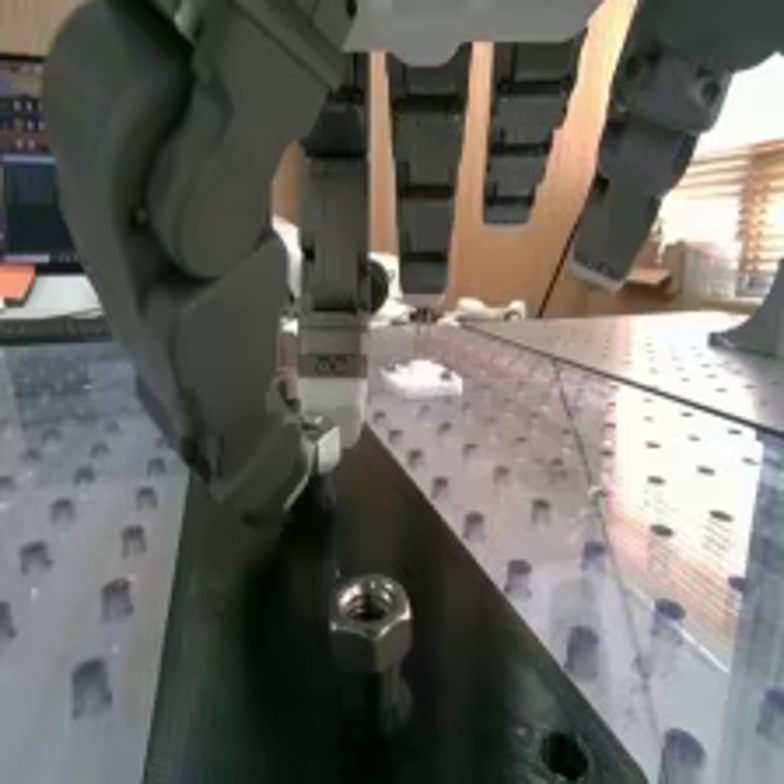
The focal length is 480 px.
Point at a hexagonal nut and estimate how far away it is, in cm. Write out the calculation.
Pixel: (355, 628)
Endpoints: (330, 623), (411, 623)
Apparent size = 411 - 330 = 81 px
Actual size ≈ 1.2 cm
Distance from the camera = focal length · actual size / apparent size = 480 · 1.2 / 81 = 7.1 cm
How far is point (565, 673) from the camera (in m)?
0.086
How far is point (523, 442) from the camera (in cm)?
21.0
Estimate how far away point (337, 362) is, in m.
0.156
